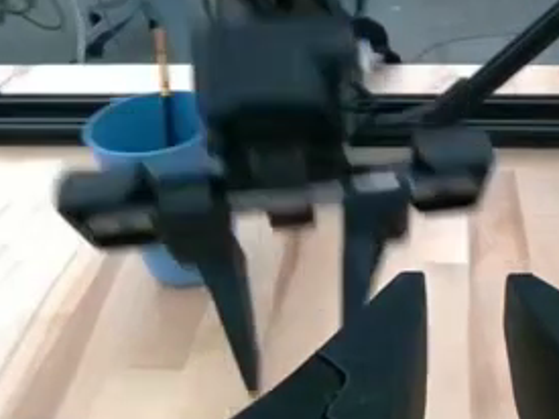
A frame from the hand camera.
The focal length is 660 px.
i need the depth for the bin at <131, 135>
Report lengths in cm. ~47.3 cm
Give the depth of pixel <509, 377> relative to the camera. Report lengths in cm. ~38.8 cm
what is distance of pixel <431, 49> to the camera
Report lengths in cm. ~269.8 cm
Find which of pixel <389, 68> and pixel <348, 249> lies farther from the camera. pixel <389, 68>
